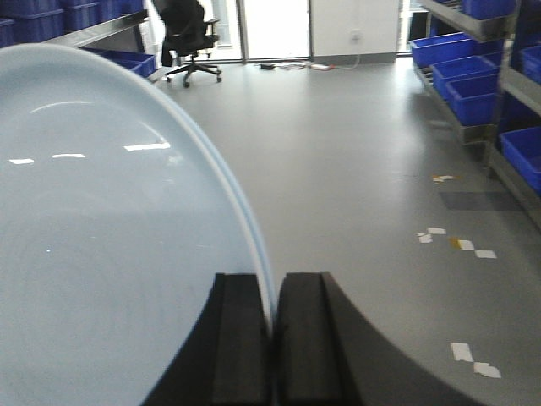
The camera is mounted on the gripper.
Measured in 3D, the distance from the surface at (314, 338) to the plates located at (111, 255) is 0.100 m.
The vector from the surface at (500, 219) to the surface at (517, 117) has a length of 0.630 m.
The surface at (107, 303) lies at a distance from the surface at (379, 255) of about 1.630 m.
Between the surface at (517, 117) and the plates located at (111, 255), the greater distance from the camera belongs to the surface at (517, 117).
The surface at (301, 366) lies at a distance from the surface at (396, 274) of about 1.605 m.
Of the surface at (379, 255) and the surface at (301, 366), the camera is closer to the surface at (301, 366).
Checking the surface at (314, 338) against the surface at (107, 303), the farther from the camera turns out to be the surface at (107, 303).
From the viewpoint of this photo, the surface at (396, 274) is 1.588 m away.
